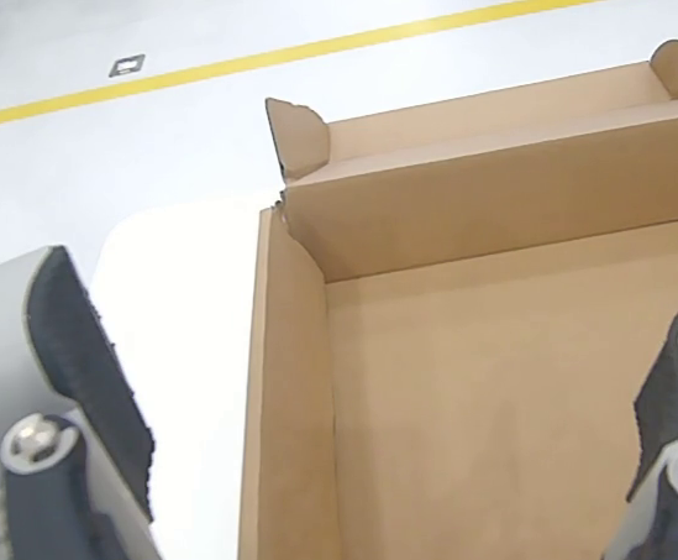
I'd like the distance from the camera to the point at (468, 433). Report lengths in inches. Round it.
I'd say 11 in.
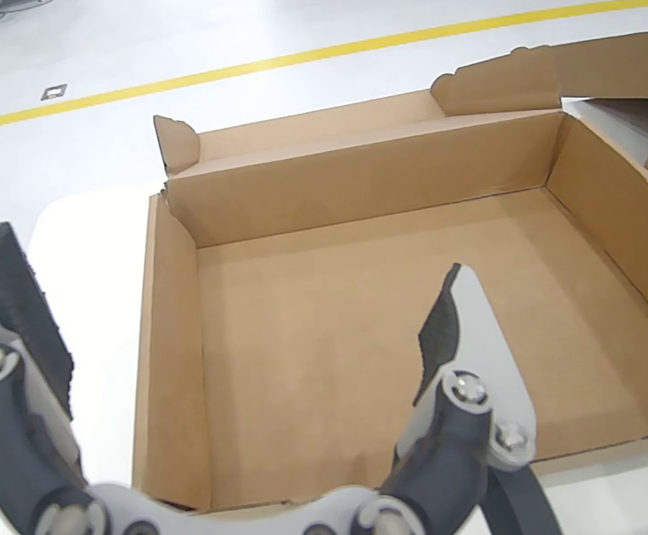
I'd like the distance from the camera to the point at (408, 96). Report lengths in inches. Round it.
I'd say 22 in.
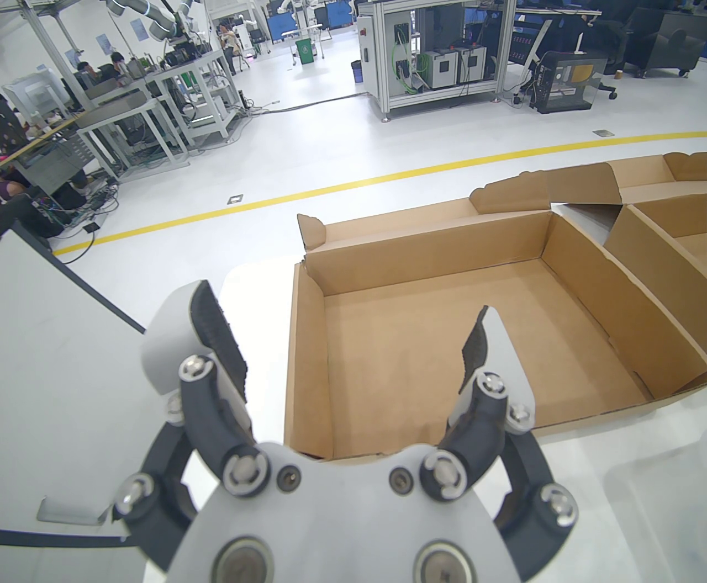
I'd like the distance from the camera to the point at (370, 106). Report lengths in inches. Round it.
I'd say 121 in.
